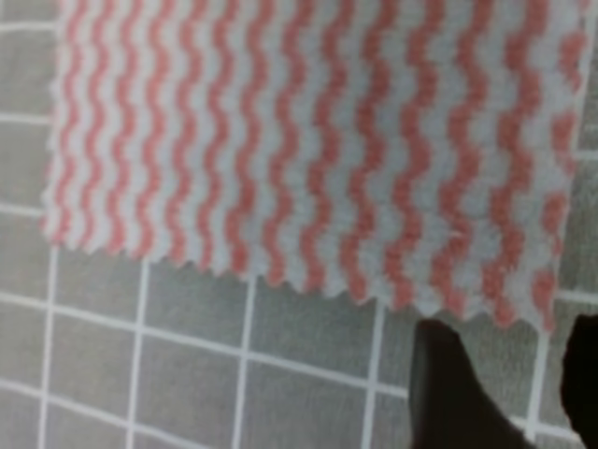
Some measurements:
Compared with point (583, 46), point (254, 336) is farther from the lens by 1.9 inches.
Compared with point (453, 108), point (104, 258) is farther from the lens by 2.4 inches.
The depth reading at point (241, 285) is 8.1 inches.
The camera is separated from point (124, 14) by 8.6 inches.
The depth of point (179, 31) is 8.2 inches.
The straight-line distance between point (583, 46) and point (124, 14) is 6.3 inches.
